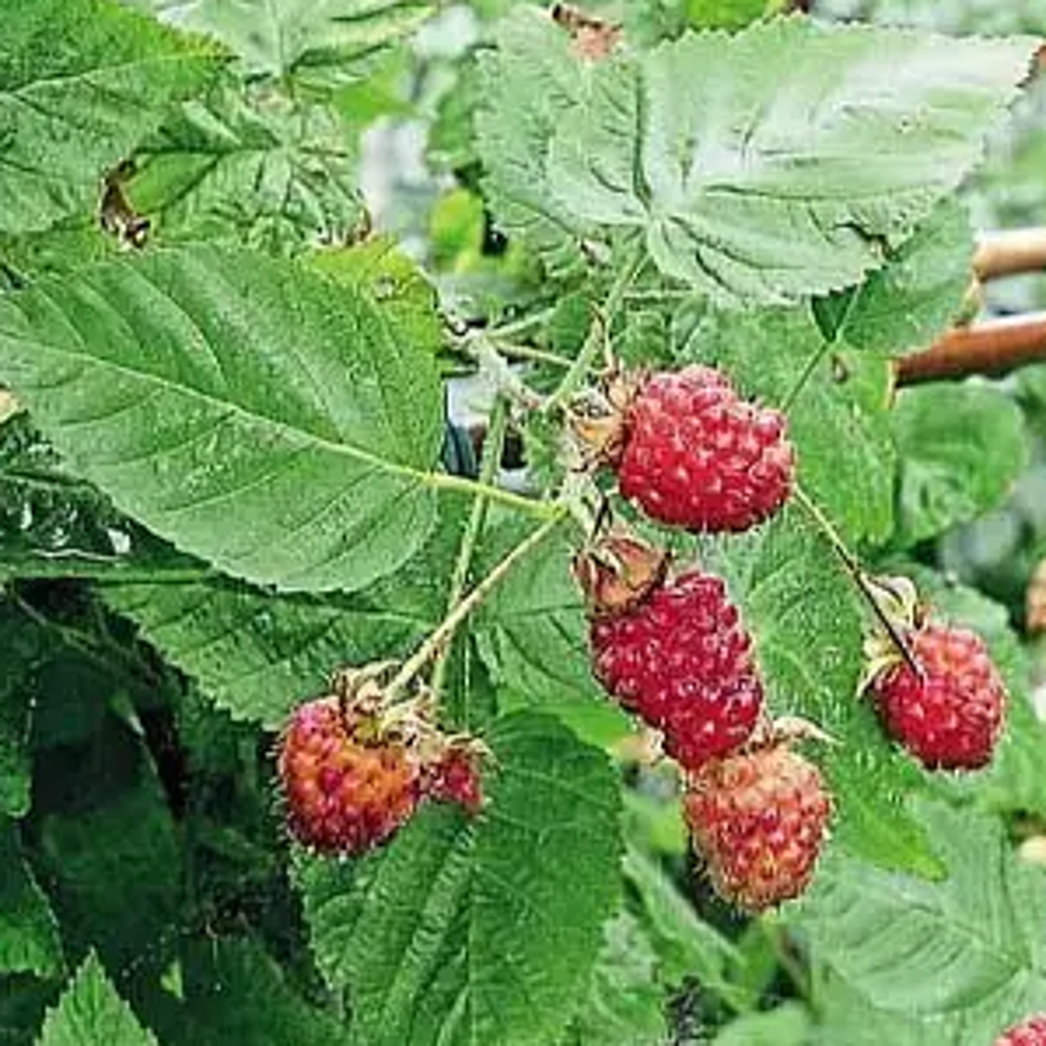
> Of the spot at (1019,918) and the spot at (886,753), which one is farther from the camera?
the spot at (1019,918)
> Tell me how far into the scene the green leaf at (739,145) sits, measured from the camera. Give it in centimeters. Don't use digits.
fifty-three centimetres
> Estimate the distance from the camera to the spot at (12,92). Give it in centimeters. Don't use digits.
fifty-three centimetres
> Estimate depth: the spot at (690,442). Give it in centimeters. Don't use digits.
fifty centimetres
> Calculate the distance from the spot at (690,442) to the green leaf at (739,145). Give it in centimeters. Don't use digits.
five centimetres
